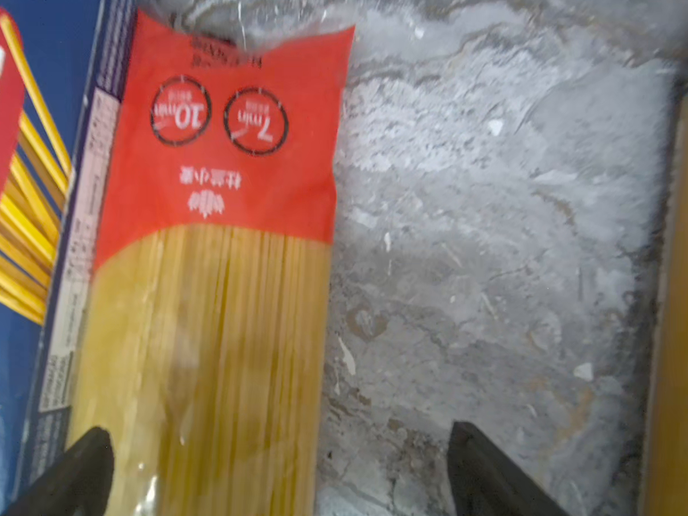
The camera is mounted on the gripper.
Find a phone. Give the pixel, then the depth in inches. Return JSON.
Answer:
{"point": null, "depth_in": null}
